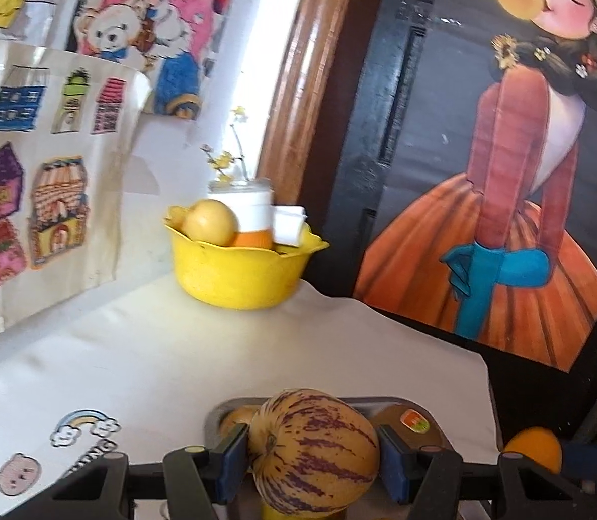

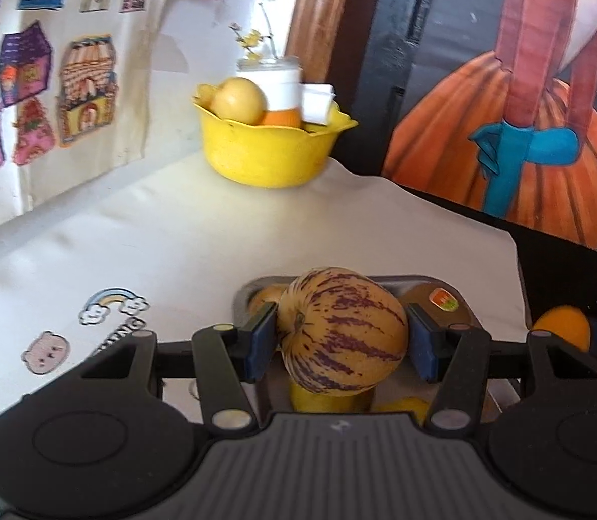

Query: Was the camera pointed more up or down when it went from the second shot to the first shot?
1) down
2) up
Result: 2
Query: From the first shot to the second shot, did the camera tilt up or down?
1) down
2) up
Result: 1
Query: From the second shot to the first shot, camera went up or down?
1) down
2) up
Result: 2
